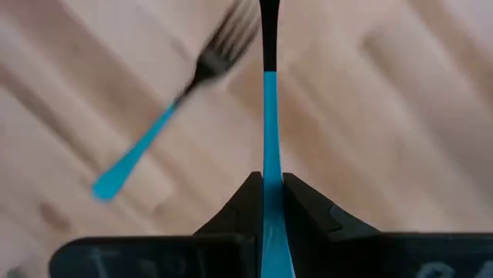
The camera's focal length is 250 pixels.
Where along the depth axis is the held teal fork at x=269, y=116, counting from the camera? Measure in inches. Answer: 3.7 in, roughly.
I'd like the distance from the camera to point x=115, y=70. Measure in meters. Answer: Close to 0.198 m.
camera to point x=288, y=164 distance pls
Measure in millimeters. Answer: It's 206 mm away.
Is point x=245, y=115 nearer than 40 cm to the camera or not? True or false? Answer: true
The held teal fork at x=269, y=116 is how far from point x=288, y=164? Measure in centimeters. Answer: Close to 11.9 cm.
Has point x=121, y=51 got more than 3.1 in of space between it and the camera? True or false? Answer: true
